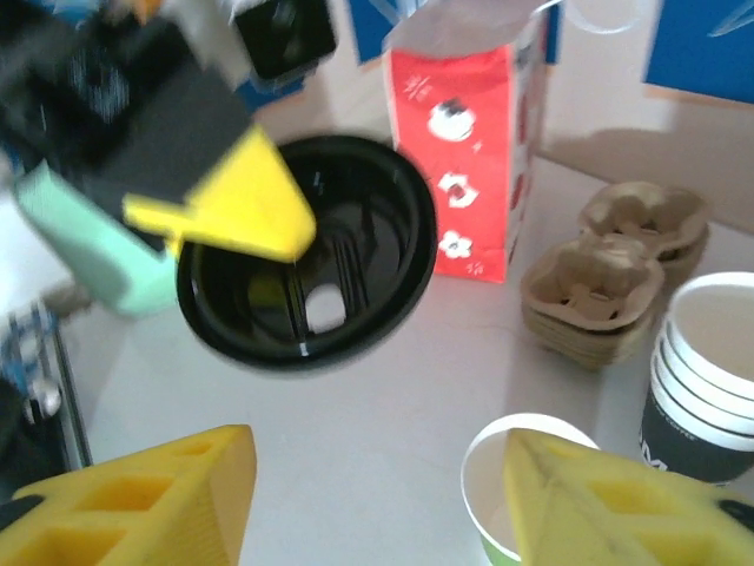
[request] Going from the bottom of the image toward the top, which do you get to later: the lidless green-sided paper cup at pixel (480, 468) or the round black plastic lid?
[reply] the round black plastic lid
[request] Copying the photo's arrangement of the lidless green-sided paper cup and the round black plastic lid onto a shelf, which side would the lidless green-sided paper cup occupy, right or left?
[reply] right
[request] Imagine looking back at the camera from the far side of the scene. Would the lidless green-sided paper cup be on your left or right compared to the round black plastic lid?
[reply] left
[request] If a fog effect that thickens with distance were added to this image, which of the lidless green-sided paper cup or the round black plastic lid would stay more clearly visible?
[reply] the round black plastic lid
